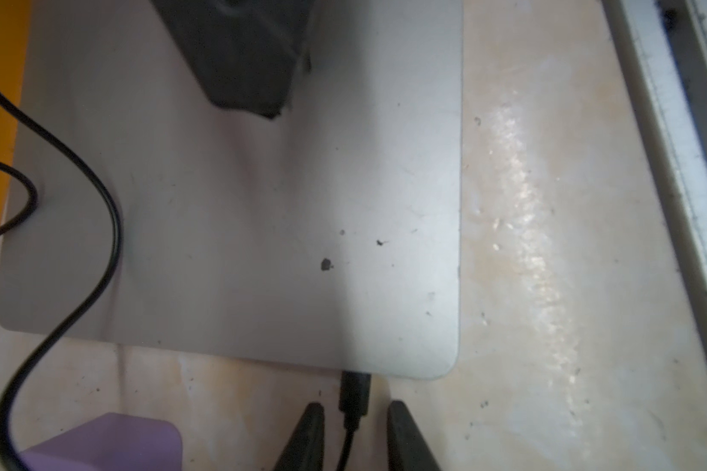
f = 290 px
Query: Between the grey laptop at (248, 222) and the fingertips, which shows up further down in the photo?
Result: the fingertips
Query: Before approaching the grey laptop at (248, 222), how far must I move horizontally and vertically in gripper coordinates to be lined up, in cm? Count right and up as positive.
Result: (-4.0, 4.7)
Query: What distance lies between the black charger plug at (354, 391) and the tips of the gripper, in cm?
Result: 0.9
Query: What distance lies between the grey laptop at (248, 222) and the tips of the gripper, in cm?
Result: 7.5
